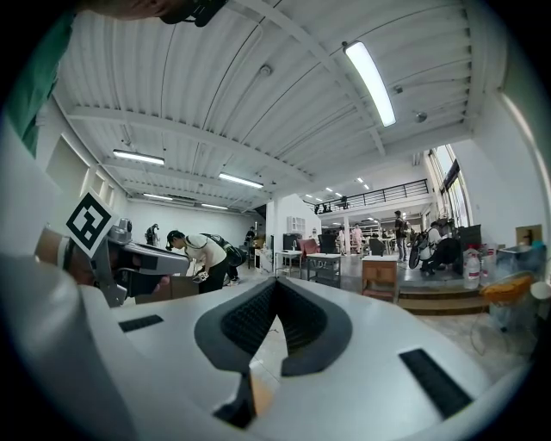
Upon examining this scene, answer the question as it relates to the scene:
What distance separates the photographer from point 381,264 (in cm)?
176.4

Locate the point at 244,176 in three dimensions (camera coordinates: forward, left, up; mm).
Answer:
(3529, 997, 1126)

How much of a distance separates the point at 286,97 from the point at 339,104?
2.379 feet

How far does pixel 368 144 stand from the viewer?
2022 mm

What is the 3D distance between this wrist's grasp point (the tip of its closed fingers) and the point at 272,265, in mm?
4415

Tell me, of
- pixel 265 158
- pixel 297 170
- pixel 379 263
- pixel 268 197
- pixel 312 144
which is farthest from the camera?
pixel 268 197

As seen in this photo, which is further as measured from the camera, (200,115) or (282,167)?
(282,167)

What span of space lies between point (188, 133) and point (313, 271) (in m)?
4.120

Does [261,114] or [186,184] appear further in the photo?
[186,184]

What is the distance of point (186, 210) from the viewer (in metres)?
4.875

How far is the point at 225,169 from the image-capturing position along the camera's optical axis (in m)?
3.111

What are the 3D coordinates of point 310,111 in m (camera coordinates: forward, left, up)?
(1.520, -0.427, 1.472)

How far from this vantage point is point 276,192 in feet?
14.859

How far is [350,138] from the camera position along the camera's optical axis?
1851mm

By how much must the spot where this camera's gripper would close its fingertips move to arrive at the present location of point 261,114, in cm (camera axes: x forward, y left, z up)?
(147.3, 26.4, 151.6)

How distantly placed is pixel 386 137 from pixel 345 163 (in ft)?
3.417

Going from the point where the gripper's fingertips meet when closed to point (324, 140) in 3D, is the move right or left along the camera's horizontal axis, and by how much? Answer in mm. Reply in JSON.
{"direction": "right", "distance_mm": 805}

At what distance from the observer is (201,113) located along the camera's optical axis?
1.426 m

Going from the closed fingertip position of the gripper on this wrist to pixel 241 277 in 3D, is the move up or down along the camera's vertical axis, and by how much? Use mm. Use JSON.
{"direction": "down", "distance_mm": 1750}

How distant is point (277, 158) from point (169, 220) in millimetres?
5163

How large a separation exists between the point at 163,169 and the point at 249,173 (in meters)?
2.405

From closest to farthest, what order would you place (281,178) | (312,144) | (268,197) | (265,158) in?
(312,144) < (265,158) < (281,178) < (268,197)

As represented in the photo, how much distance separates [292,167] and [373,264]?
8.627 ft

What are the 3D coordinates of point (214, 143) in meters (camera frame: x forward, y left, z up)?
(1.877, 1.093, 1.213)

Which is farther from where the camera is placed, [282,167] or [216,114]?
[282,167]

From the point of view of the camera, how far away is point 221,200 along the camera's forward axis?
202.62 inches

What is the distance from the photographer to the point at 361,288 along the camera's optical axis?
220.2 cm
